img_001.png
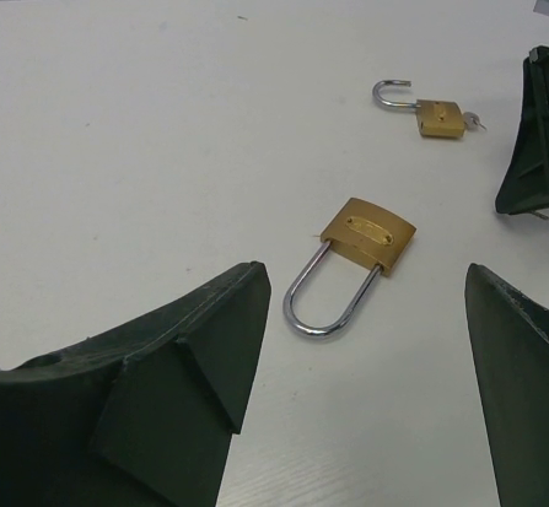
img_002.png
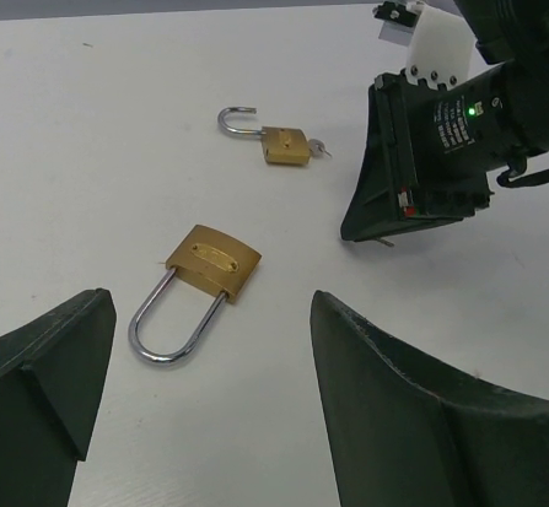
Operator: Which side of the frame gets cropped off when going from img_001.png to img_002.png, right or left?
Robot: left
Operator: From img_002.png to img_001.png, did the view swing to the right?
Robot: no
